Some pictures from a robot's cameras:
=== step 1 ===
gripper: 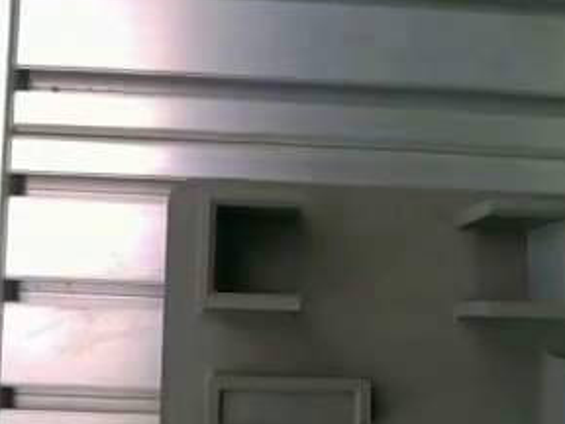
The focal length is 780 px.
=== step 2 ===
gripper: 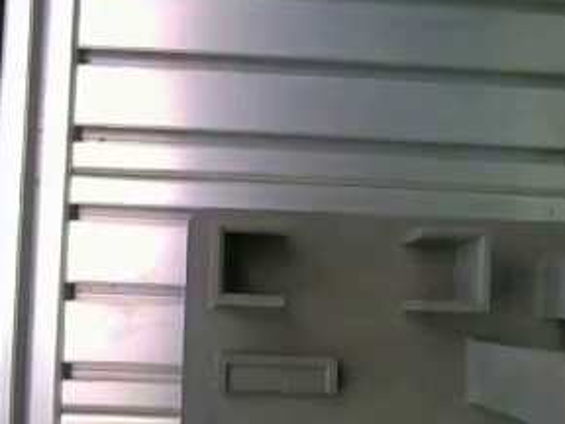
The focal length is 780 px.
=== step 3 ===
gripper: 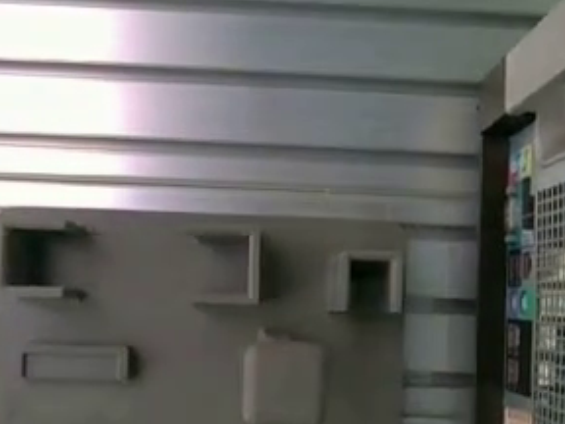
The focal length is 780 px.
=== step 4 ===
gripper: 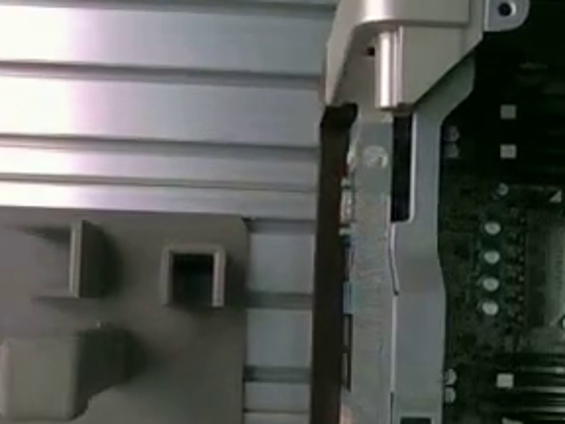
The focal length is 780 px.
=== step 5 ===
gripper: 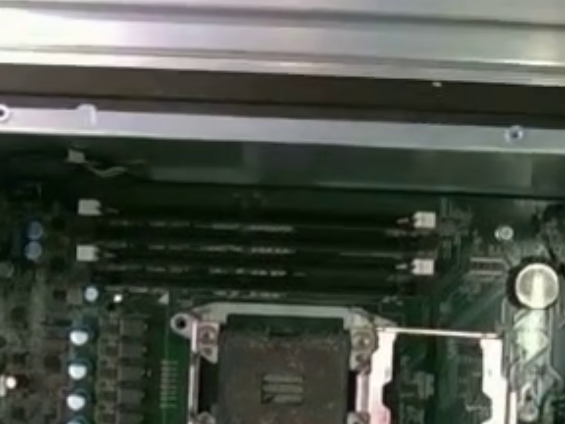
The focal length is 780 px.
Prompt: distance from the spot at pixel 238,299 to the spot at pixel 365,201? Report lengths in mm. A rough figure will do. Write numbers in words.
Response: Seventy-three millimetres

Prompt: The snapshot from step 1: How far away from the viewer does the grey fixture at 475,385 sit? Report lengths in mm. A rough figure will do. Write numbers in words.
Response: Two hundred eighty-seven millimetres

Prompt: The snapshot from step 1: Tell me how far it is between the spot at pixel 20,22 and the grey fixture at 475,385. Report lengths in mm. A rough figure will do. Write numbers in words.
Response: Two hundred twenty millimetres

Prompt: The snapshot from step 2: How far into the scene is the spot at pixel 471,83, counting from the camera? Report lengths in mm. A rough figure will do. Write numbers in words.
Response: Four hundred fourteen millimetres

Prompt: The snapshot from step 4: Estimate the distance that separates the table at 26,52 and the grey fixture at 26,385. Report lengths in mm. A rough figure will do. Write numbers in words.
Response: Two hundred twenty-five millimetres

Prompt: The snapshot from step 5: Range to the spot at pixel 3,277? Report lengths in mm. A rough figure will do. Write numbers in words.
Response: Three hundred fifty-two millimetres

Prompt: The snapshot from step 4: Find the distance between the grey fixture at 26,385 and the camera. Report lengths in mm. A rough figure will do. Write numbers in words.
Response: Two hundred sixty-six millimetres

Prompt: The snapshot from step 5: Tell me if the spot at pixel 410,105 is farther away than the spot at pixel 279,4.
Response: No

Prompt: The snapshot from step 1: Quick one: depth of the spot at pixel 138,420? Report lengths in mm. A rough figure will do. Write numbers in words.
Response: Two hundred eighty-six millimetres

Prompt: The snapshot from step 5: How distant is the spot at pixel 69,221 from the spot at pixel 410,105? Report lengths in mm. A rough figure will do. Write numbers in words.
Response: One hundred ninety-two millimetres

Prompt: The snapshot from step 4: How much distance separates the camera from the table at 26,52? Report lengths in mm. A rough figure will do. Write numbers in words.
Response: Four hundred twenty-nine millimetres

